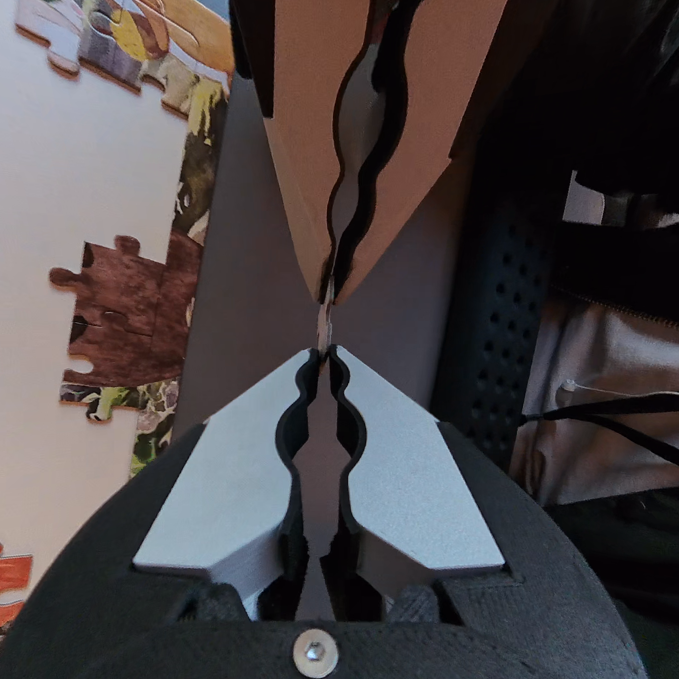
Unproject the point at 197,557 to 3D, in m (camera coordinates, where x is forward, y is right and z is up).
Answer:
(0.061, -0.024, -0.038)

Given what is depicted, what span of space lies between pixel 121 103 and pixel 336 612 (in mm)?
298

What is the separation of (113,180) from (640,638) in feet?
1.350

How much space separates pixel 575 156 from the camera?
0.310 meters

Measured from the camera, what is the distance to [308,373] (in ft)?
0.390

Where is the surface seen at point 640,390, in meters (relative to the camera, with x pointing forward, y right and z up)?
(0.319, 0.245, -0.044)

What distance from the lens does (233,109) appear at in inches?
7.89

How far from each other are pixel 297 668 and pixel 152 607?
0.082 feet

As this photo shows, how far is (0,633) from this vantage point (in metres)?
0.142

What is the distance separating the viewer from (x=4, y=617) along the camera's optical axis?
0.143 m

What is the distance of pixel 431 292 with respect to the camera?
282mm

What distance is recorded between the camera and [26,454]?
15.0 cm

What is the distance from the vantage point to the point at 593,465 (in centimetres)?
33.6

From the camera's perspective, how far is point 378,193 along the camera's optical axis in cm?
13.5

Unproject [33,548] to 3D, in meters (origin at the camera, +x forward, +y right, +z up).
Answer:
(0.150, -0.132, -0.090)
